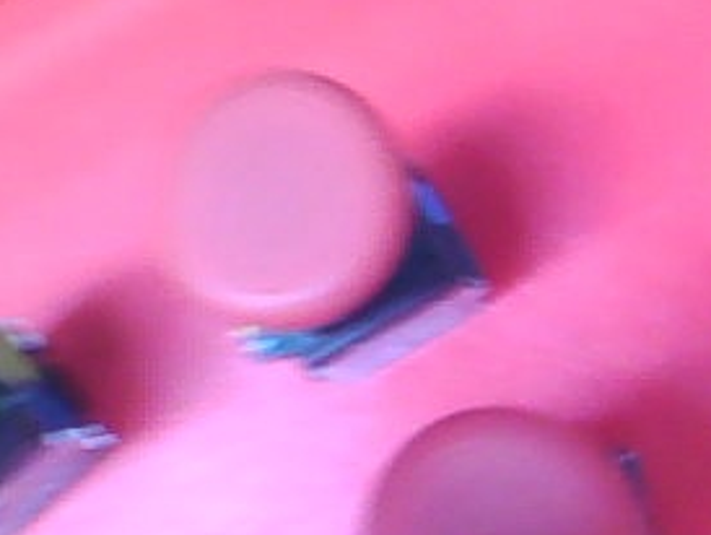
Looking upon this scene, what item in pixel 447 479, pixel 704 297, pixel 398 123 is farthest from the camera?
pixel 398 123

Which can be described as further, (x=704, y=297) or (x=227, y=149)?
(x=704, y=297)

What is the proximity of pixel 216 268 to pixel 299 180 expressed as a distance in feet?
0.057

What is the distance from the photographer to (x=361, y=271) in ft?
0.591

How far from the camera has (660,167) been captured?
24.9cm

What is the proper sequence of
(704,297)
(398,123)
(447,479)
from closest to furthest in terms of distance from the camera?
(447,479) < (704,297) < (398,123)

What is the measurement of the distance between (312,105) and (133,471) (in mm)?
106

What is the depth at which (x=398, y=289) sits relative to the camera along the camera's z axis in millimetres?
211

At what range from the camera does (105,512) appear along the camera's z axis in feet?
0.854

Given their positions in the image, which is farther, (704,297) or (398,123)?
(398,123)

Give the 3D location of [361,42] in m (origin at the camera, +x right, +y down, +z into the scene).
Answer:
(0.001, -0.048, 0.268)

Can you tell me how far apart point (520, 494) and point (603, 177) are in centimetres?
9.7

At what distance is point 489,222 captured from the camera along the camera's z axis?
25.4cm

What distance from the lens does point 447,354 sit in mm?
251

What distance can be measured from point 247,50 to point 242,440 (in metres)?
0.082

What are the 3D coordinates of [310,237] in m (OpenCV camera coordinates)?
(-0.006, -0.004, 0.182)

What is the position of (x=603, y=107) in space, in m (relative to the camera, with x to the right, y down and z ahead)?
(0.050, -0.032, 0.254)

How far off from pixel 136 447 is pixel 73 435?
20 mm

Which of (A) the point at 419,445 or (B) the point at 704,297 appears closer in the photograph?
(A) the point at 419,445

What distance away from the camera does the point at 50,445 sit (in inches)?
9.39

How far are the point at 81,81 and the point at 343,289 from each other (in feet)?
0.406

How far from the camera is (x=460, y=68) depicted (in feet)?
0.859

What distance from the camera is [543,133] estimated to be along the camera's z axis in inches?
10.04
